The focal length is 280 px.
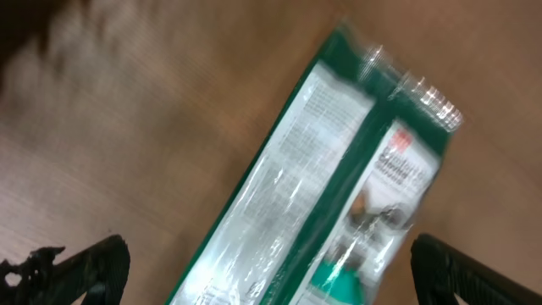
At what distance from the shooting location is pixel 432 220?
225 millimetres

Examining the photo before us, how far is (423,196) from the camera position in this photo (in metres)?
0.213

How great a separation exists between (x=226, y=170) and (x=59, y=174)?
3.82 inches

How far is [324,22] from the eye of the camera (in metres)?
0.212

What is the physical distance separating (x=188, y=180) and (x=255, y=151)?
48mm

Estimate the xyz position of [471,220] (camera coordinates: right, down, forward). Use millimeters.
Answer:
(173, 58, 236)

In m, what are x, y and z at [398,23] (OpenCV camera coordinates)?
(0.107, -0.110, 0.230)

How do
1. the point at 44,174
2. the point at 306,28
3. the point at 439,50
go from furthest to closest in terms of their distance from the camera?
the point at 439,50 > the point at 306,28 > the point at 44,174

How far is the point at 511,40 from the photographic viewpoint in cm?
26.5

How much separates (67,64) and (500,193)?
0.353 metres

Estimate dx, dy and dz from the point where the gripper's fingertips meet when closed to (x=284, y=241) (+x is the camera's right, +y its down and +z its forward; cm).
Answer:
(0.9, 2.4, 8.3)

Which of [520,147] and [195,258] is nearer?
[195,258]

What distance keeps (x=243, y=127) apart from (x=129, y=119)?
2.82 inches

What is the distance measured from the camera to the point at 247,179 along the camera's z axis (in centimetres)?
17.4

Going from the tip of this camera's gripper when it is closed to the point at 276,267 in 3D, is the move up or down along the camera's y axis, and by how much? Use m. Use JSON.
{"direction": "down", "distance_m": 0.039}

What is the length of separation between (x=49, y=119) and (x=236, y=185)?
0.384ft

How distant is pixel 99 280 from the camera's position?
69 mm

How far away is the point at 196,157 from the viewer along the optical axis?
7.08 inches

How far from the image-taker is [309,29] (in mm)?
208

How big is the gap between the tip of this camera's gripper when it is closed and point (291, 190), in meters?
0.088

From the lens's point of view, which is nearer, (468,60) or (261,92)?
(261,92)

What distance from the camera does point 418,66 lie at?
0.233m

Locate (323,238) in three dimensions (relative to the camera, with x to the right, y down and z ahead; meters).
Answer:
(0.035, 0.057, 0.185)

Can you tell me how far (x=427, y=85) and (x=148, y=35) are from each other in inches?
8.71

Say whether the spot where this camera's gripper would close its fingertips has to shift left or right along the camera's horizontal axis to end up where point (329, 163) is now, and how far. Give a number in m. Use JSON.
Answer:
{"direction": "right", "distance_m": 0.041}

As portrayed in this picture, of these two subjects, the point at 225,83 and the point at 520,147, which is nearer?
the point at 225,83

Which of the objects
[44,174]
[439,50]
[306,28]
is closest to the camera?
[44,174]
